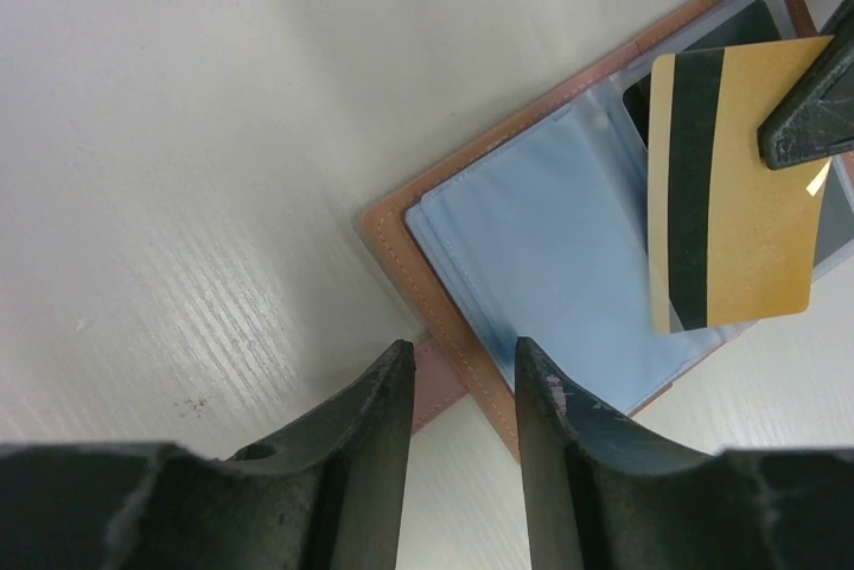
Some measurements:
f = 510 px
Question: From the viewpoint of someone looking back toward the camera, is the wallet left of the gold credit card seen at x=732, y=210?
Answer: no

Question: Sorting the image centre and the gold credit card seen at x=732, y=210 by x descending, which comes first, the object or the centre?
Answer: the object

